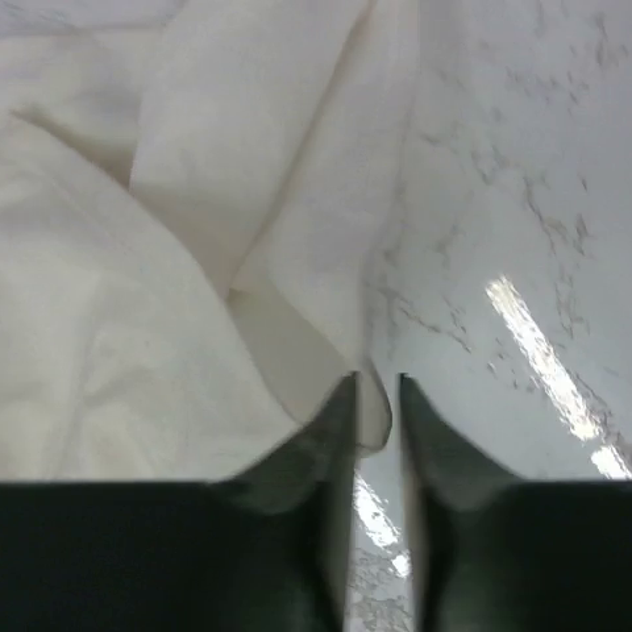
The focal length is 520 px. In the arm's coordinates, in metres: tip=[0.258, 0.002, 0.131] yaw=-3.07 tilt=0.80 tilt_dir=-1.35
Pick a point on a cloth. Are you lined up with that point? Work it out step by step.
Cloth: pixel (181, 183)
Where the gripper would land if it went straight down: (415, 339)
Gap right in the picture ≈ -0.105 m
Gap up in the picture ≈ 0.077 m
Picture right, in the arm's axes = (cos(yaw), sin(yaw)) = (cos(-3.07), sin(-3.07)) = (-0.997, -0.072)
Picture up, in the arm's axes = (-sin(yaw), cos(yaw)) = (0.072, -0.997)
Move = gap right × picture right + gap up × picture up = -0.105 × (-0.997, -0.072) + 0.077 × (0.072, -0.997) = (0.110, -0.069) m
Target = tip + move = (0.258, 0.002) + (0.110, -0.069) = (0.368, -0.067) m
Length of the move = √(0.110² + (-0.069)²) = 0.130 m
Lined up (within 0.02 m)? 0.130 ≥ 0.02, so no
